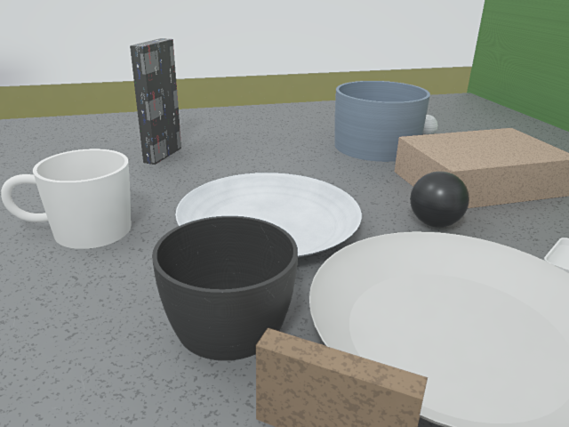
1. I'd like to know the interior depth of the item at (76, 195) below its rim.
approx. 3.1 inches
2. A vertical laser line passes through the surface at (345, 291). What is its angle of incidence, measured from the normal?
approx. 33 degrees
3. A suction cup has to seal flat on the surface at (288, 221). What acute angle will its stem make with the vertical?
approx. 0 degrees
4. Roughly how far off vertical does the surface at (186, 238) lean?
approx. 3 degrees
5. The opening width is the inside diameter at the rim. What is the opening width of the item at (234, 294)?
approx. 4.3 inches
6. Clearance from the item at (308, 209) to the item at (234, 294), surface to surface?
approx. 0.8 inches
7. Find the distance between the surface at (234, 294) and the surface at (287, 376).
approx. 2.7 inches
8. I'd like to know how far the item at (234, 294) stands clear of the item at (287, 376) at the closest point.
approx. 1.3 inches
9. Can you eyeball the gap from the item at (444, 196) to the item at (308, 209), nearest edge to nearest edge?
approx. 2.5 inches
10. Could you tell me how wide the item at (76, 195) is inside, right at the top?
approx. 3.6 inches
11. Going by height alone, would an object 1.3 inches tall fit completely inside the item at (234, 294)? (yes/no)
yes
